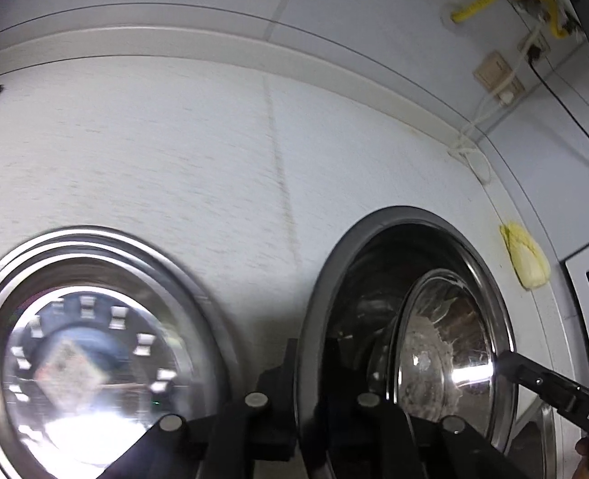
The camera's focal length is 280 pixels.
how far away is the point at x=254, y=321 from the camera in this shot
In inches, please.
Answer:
7.2
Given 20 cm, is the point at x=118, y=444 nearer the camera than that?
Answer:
yes
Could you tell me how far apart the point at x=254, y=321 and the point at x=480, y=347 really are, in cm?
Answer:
16.1
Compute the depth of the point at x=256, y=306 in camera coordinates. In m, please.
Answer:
0.189
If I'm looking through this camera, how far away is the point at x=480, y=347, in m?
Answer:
0.152
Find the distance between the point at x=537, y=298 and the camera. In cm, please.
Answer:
40.7
